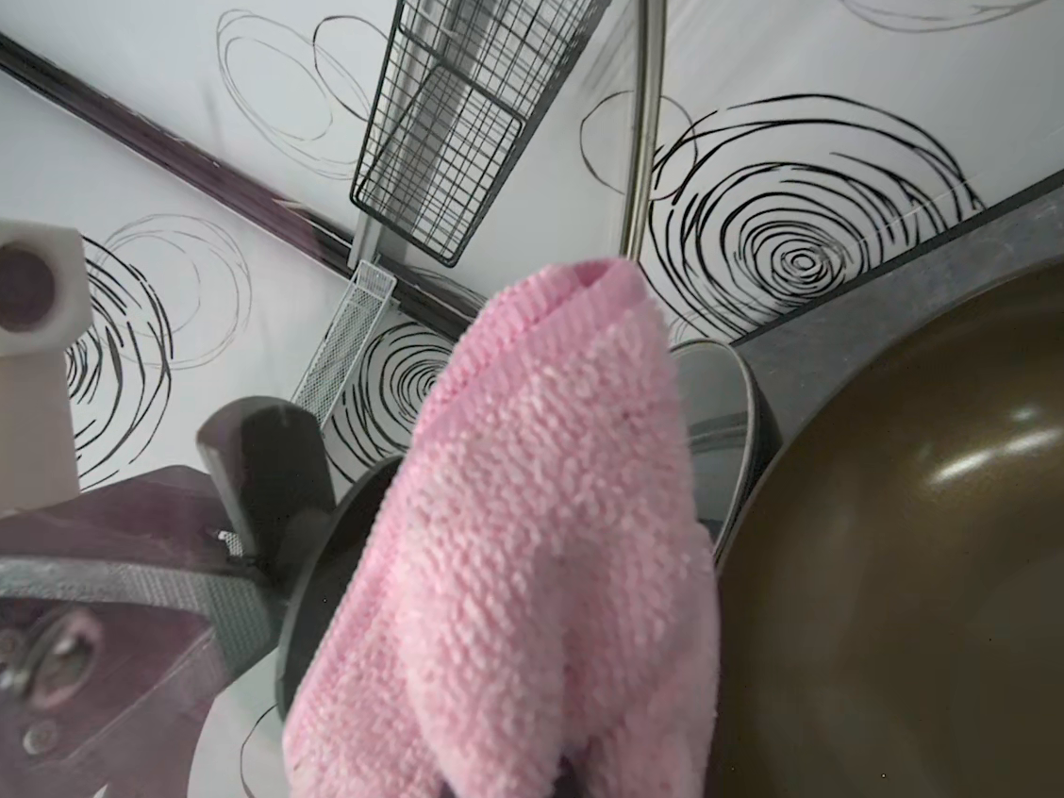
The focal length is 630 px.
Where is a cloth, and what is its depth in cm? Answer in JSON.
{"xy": [533, 536], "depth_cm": 8.4}
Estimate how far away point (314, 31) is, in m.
0.603
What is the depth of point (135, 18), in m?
0.684
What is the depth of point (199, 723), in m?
0.154
